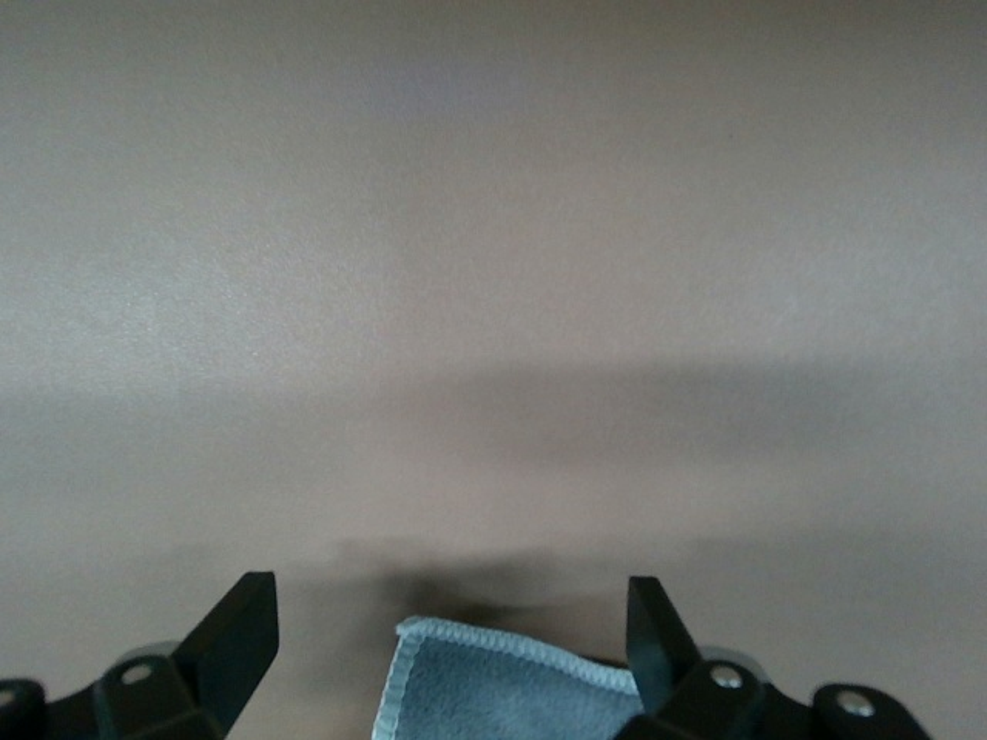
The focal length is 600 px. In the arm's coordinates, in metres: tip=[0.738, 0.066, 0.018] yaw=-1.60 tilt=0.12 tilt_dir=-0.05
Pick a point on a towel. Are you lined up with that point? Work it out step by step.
Towel: at (464, 682)
Spot straight below the gripper: (461, 568)
Error right in the picture ~ 0.001 m
Error up in the picture ~ -0.033 m
Picture right, in the arm's axes = (cos(yaw), sin(yaw)) = (cos(-1.60), sin(-1.60)) = (-0.029, -1.000)
Picture up, in the arm's axes = (-sin(yaw), cos(yaw)) = (1.000, -0.029)
Move = error right * picture right + error up * picture up = 0.001 * (-0.029, -1.000) + (-0.033) * (1.000, -0.029) = (-0.033, 0.000) m
New position = tip + move = (0.738, 0.066) + (-0.033, 0.000) = (0.705, 0.066) m
Length of the move = sqrt((-0.033)**2 + 0.000**2) = 0.033 m
Lined up (within 0.02 m)? 0.033 >= 0.02, so no
